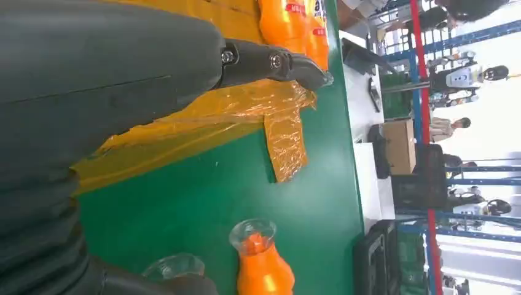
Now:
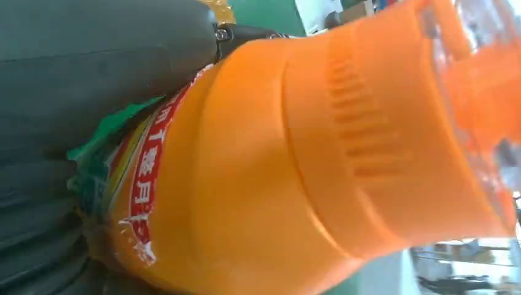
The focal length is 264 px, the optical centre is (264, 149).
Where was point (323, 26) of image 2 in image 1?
[366, 139]
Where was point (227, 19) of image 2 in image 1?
[298, 134]
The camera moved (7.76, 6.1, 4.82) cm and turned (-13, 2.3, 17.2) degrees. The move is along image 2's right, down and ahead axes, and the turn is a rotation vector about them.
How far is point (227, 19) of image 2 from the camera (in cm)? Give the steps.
Match in image 1: (298, 134)
Lens distortion: small
Without the rotation = (298, 134) rotated by (13, -2.3, -17.2) degrees = (273, 65)
Disparity in x = 273 − 227 = 46 px
Pixels from centre = 273 − 264 = 9 px
Depth = (focal length × move right − pixels from centre × move ahead) / disparity = (264 × 7.76 − 9 × 4.82) / 46 = (2048.64 − 43.38) / 46 = 2005.26 / 46 = 43.6 cm
